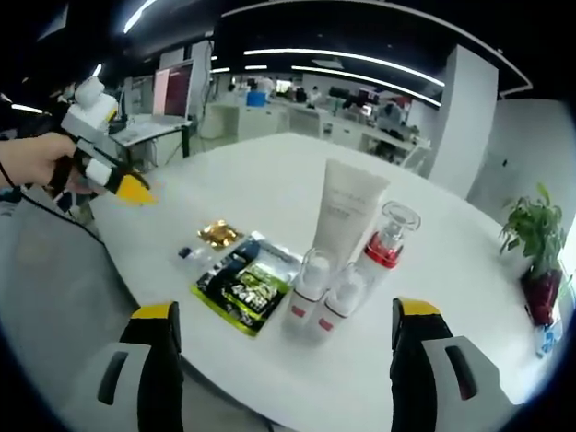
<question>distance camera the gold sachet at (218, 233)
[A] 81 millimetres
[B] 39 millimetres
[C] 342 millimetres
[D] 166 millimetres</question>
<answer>[C] 342 millimetres</answer>
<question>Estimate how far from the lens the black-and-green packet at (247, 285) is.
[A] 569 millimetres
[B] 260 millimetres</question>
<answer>[B] 260 millimetres</answer>
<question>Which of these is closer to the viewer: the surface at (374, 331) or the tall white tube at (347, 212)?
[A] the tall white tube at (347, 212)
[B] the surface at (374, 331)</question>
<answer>[A] the tall white tube at (347, 212)</answer>
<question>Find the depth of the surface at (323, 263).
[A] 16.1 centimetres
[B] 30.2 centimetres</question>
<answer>[A] 16.1 centimetres</answer>
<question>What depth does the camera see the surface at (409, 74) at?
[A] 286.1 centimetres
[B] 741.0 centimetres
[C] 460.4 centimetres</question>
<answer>[A] 286.1 centimetres</answer>
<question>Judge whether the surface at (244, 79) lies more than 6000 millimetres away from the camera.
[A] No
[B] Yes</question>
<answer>[A] No</answer>
